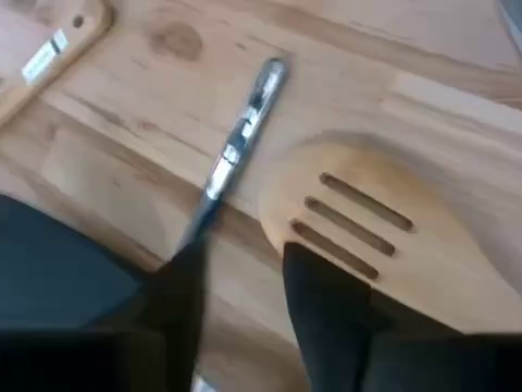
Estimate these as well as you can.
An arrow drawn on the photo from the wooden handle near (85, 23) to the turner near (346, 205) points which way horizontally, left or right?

right

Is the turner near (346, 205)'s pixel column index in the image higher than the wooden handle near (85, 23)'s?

yes

